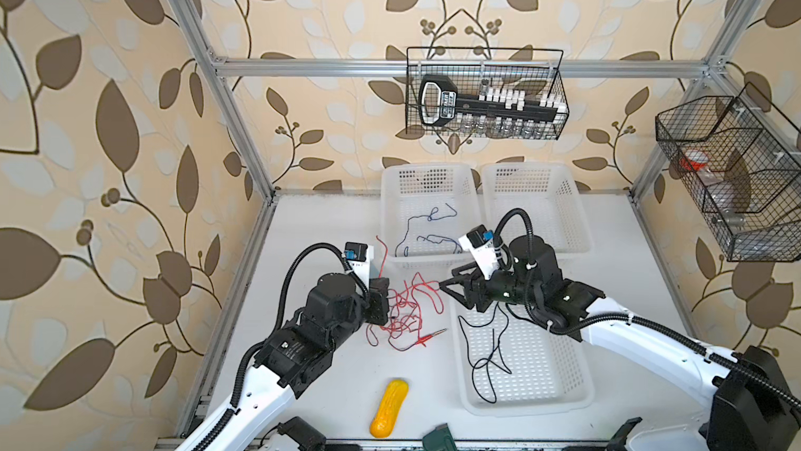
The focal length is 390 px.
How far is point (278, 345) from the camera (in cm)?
53.2
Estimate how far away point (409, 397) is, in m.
0.848
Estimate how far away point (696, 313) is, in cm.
100.3
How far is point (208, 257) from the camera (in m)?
0.959
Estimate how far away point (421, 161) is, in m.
1.163
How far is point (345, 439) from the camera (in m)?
0.796
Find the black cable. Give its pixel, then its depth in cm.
(495, 343), 90.6 cm
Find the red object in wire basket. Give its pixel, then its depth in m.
(697, 159), 0.817 m
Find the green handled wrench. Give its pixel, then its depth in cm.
(440, 439), 77.5 cm
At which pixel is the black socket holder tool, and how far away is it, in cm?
(439, 101), 85.1 cm
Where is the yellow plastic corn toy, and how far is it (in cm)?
(394, 398), 80.3 cm
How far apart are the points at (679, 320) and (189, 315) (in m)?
1.163
